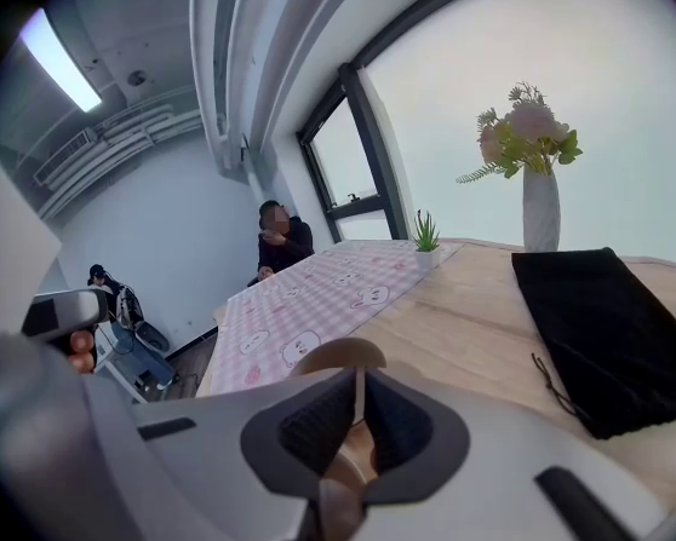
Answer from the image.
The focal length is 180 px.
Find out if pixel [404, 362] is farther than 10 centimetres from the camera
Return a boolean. True
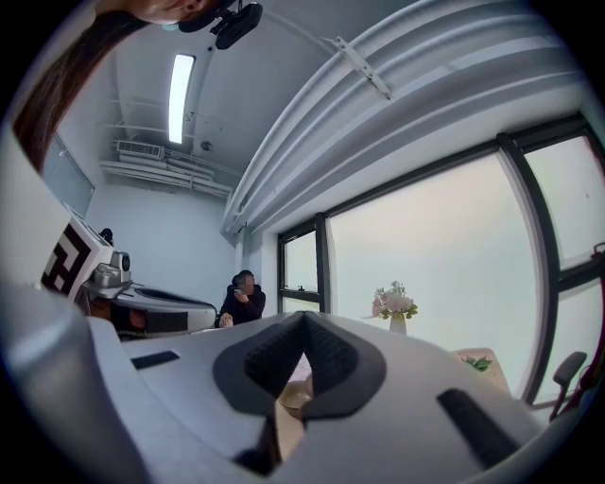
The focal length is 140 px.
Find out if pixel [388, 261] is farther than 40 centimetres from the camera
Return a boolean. True
